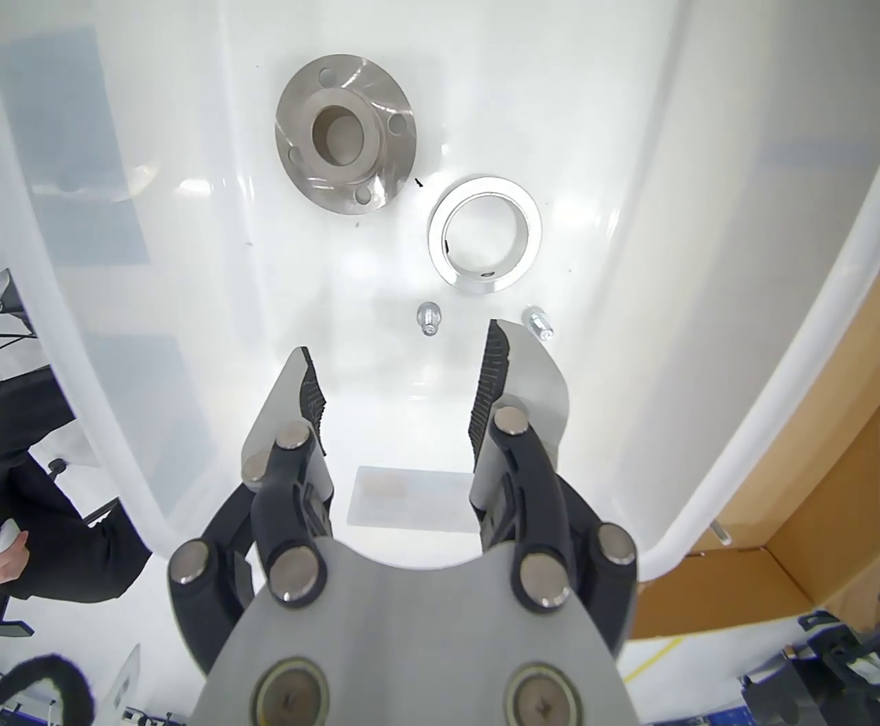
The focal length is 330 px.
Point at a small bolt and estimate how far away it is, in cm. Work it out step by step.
Location: (429, 316)
Opposite edges: (429, 302), (429, 336)
Apparent span = 336 - 302 = 34 px
True span ≈ 1.8 cm
Distance from the camera = focal length * true span / apparent span = 330 * 1.8 / 34 = 17.5 cm
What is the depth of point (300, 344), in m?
0.18
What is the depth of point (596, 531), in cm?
7.0
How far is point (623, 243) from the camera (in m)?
0.15
